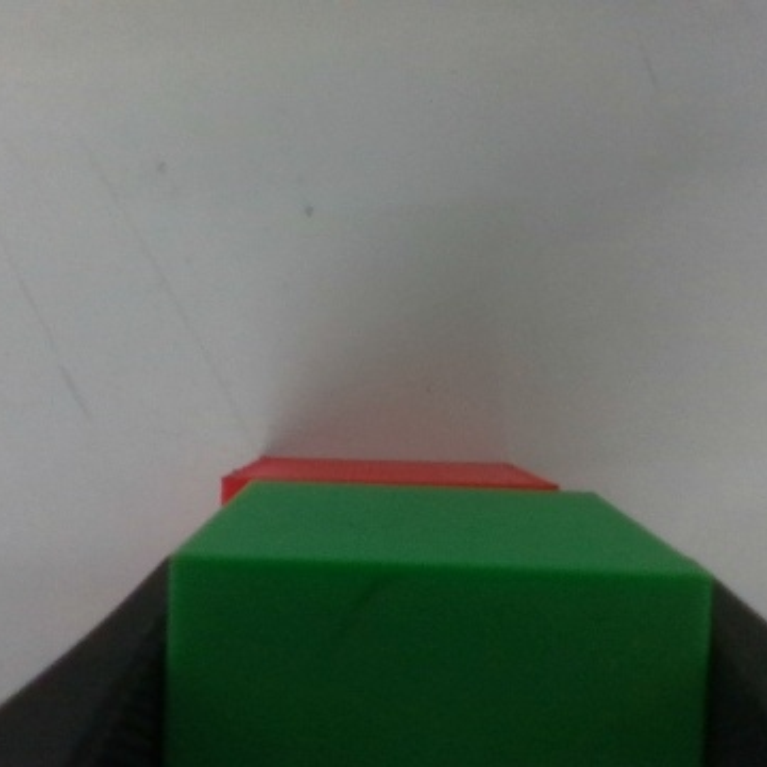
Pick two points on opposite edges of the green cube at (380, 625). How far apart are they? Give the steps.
Physical span: about 5.3 cm
Opposite edges: (169, 625), (708, 625)
Span in pixels = 708 - 169 = 539 px
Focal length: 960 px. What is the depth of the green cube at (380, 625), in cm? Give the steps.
Distance = focal length * physical span / span in pixels = 960 * 5.3 / 539 = 9.4 cm
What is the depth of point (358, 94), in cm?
18.6
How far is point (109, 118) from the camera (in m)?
0.18
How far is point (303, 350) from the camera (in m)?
0.19
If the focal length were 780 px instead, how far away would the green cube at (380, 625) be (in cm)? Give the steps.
Distance = focal length * physical span / span in pixels = 780 * 5.3 / 539 = 7.7 cm
